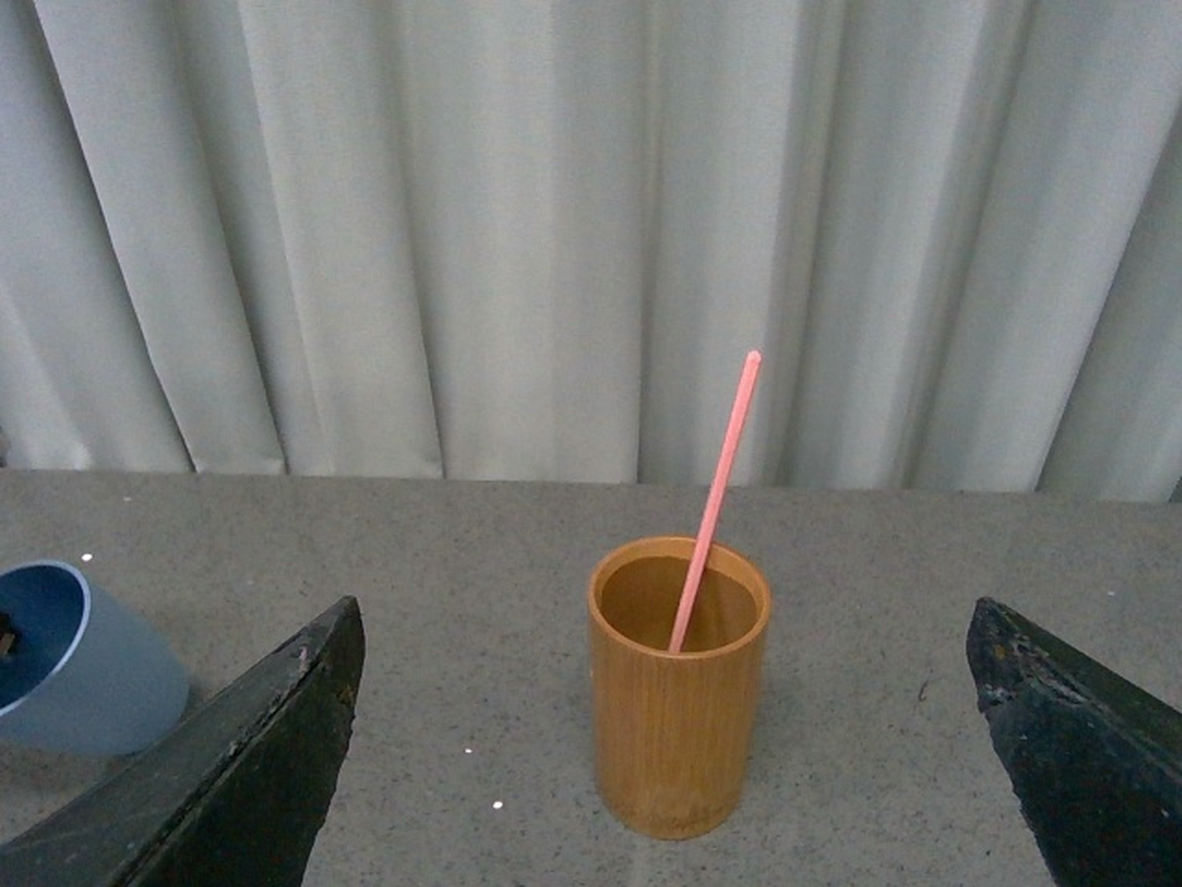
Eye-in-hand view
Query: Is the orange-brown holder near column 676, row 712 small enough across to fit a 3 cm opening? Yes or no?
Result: no
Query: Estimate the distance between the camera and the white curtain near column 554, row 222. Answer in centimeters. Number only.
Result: 52.3
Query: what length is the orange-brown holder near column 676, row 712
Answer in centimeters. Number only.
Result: 15.0
